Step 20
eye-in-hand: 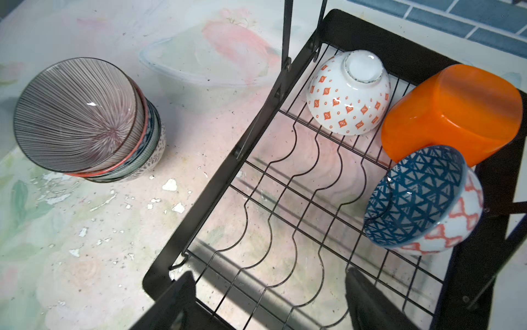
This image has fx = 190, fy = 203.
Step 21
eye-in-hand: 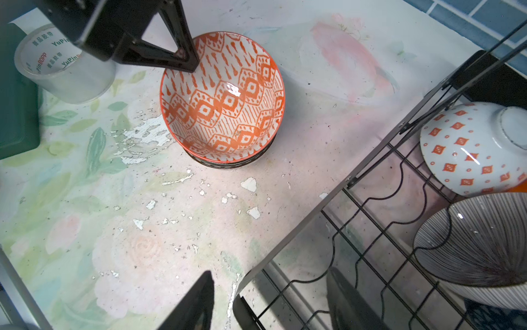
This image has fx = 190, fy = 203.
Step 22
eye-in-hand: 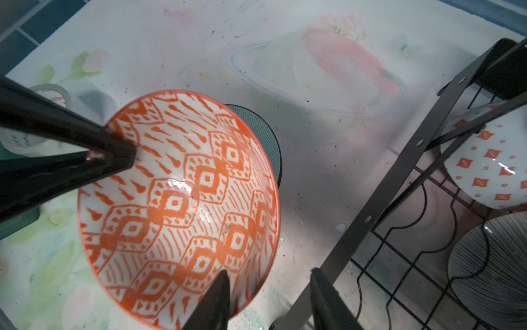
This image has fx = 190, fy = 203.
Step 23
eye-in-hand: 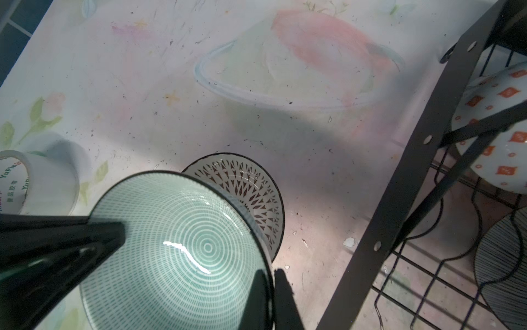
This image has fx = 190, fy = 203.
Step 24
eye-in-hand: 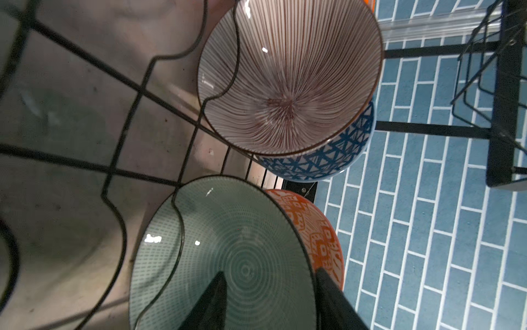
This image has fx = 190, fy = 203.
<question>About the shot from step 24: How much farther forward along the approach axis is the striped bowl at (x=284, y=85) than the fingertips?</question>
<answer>0.109 m.</answer>
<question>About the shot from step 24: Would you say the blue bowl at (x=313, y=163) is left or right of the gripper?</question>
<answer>Right.</answer>
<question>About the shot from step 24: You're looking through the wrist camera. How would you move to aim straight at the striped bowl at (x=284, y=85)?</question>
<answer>Right: 0.016 m, up: 0.078 m.</answer>
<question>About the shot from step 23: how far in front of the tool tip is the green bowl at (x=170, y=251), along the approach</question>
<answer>0.036 m.</answer>
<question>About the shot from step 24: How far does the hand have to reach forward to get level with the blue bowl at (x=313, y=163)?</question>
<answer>0.091 m.</answer>
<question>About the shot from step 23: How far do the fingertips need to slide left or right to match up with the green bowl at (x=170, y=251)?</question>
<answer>Left: 0.069 m.</answer>
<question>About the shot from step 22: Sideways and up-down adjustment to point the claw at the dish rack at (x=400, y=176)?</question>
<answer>Right: 0.129 m, up: 0.004 m.</answer>
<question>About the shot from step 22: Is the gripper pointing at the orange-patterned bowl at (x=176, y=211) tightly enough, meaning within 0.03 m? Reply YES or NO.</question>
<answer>NO.</answer>
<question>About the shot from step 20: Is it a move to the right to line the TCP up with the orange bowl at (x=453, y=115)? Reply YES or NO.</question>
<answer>YES.</answer>
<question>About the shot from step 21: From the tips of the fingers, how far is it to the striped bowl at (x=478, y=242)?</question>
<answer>0.251 m.</answer>
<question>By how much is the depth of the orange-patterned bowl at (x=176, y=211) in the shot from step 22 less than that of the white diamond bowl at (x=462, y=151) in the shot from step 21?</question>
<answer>0.065 m.</answer>
